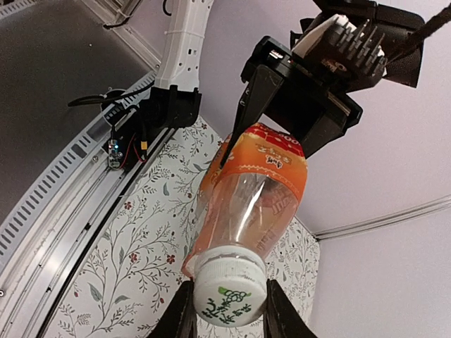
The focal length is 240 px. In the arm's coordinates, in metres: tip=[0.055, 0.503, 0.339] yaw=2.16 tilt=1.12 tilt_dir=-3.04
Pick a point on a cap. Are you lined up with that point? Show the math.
Cap: at (229, 299)
Where the gripper would land, going straight down: (83, 274)
Error right in the image: about -0.012 m, after correcting for the viewing angle (in raw pixels, the point is right of the landing spot)
Error up in the image: about -0.003 m
Image right, in the arm's axes = (cos(yaw), sin(yaw)) = (cos(2.16), sin(2.16)) = (-0.556, 0.831)
Image up, in the arm's axes = (-sin(yaw), cos(yaw)) = (-0.831, -0.556)
Move = error right * image right + error up * image up = -0.012 * (-0.556, 0.831) + (-0.003) * (-0.831, -0.556) = (0.009, -0.008) m
New position = tip + move = (0.055, 0.503) + (0.009, -0.008) = (0.064, 0.495) m
Length of the move = sqrt(0.009^2 + (-0.008)^2) = 0.012 m
Lined up (within 0.02 m)? 0.012 < 0.02, so yes
